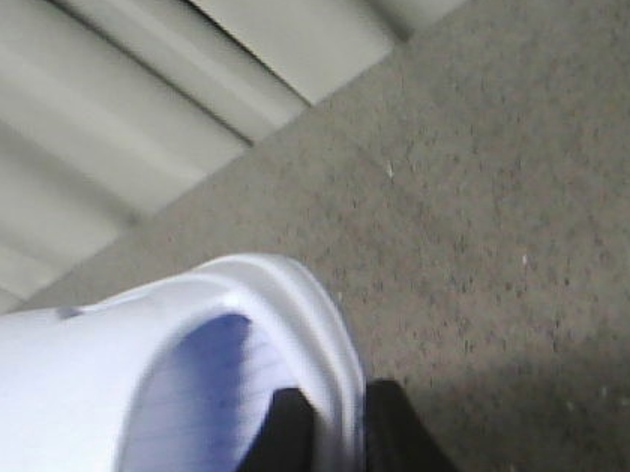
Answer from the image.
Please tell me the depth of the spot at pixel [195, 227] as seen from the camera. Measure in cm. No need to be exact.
66 cm
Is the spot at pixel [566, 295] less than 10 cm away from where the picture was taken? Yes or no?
no
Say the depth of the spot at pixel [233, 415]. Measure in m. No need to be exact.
0.15 m
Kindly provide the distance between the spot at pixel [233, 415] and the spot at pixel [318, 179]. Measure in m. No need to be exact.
0.41 m
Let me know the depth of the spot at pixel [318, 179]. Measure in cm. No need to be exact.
55 cm
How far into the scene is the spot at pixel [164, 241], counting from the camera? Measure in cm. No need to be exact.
69 cm
